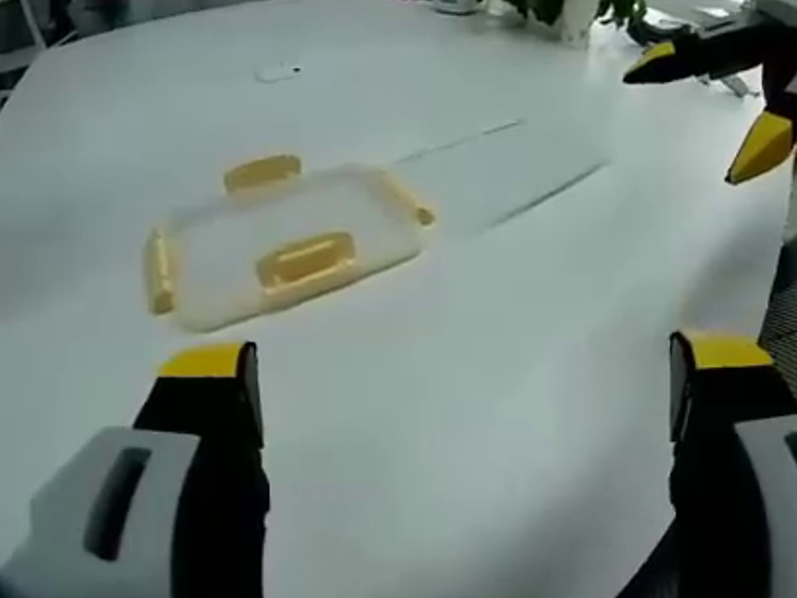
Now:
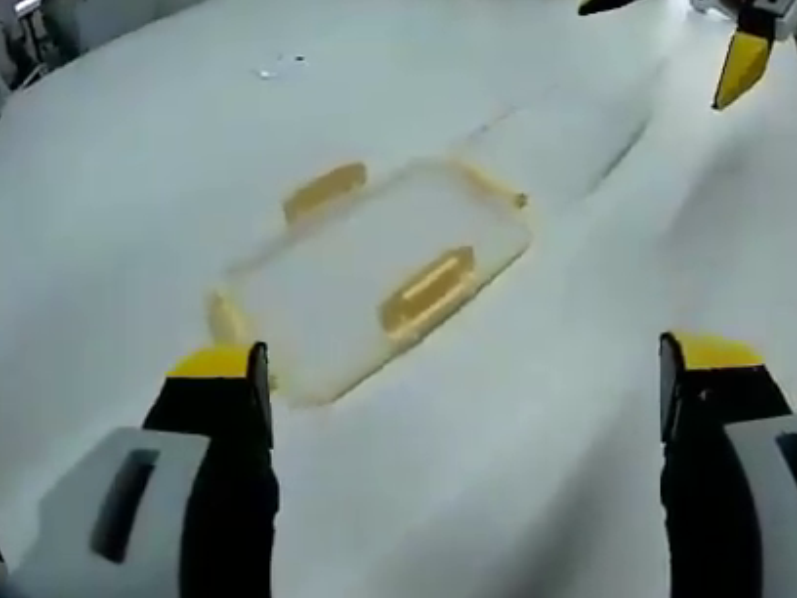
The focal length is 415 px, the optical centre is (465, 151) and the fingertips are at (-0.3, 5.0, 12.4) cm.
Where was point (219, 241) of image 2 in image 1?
[174, 198]
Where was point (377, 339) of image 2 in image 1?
[255, 291]
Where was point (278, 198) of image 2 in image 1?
[223, 171]
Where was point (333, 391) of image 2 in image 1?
[209, 324]
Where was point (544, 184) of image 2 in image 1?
[458, 209]
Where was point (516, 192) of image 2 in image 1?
[418, 207]
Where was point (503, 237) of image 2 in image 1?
[391, 240]
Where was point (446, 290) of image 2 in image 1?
[322, 266]
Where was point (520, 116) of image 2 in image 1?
[461, 148]
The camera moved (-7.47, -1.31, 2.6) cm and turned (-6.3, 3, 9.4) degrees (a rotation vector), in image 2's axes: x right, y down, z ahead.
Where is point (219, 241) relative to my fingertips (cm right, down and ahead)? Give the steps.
Match in image 1: (174, 198)
Lens distortion: too large to triangulate
Estimated depth ≈ 23.7 cm
Right of the camera ≈ -16.4 cm
Down from the camera ≈ 6.0 cm
Offset = (right, down, depth) - fingertips = (-16.4, 6.0, 23.7) - (-0.3, 5.0, 12.4) = (-16.1, 1.0, 11.3) cm
Would the fingertips close on that exact spot? no
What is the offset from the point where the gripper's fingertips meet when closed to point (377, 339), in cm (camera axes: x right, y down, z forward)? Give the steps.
Match in image 1: (255, 291)
Lens distortion: too large to triangulate
Estimated depth ≈ 19.1 cm
Right of the camera ≈ -4.4 cm
Down from the camera ≈ 9.5 cm
Offset = (right, down, depth) - fingertips = (-4.4, 9.5, 19.1) - (-0.3, 5.0, 12.4) = (-4.1, 4.5, 6.7) cm
Would the fingertips close on that exact spot? no
